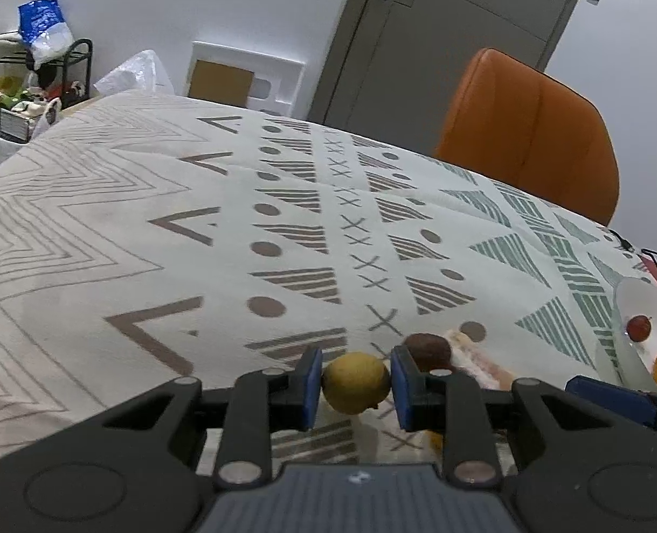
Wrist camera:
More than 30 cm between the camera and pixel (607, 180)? yes
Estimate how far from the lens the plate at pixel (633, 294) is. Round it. around 28 cm
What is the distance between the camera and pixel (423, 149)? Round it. around 167 cm
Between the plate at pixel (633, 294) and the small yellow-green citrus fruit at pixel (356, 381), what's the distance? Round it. around 30 cm
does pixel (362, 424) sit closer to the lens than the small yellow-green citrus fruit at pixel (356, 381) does no
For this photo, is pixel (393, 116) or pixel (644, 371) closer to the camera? pixel (644, 371)
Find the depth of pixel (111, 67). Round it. around 135 cm
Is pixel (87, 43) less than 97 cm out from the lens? no
